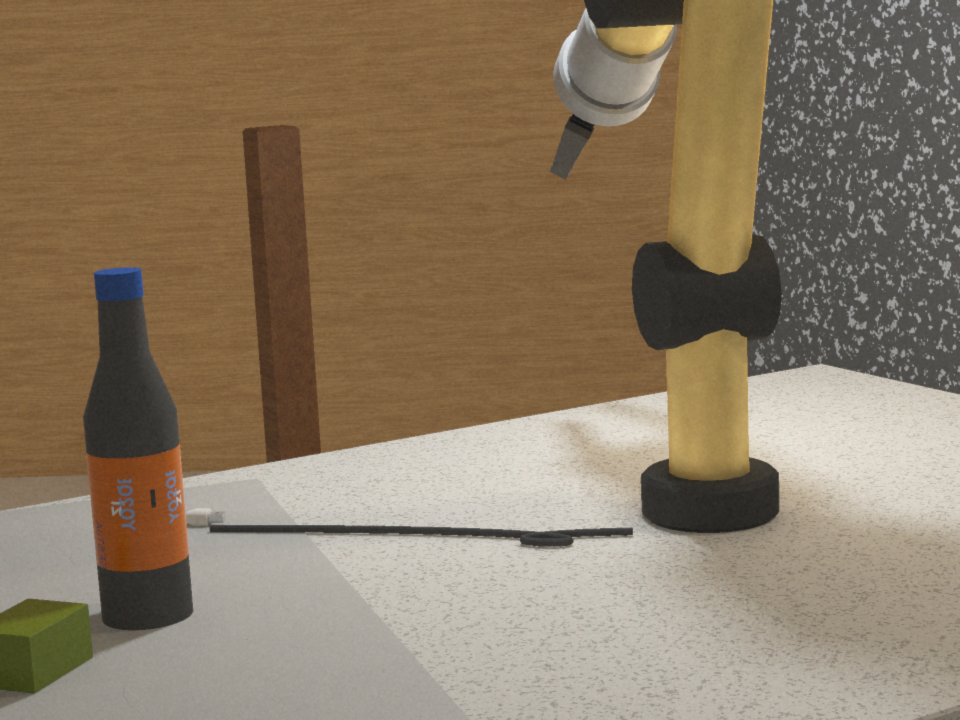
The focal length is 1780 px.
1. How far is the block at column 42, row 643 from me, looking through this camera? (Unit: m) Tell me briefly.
It's 1.06 m away.
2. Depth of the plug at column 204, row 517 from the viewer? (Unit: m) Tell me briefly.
Approximately 1.38 m.
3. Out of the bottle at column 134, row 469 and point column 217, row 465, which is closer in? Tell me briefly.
The bottle at column 134, row 469 is closer.
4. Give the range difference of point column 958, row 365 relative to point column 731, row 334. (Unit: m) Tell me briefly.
Point column 958, row 365 is farther by 0.83 m.
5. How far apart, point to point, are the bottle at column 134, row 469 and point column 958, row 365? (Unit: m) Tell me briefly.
Roughly 1.28 m.
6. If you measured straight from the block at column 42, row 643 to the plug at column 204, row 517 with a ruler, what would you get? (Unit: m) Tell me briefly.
About 0.33 m, straight-line.
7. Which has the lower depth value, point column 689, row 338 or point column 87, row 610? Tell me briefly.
Point column 87, row 610, by the look of it.
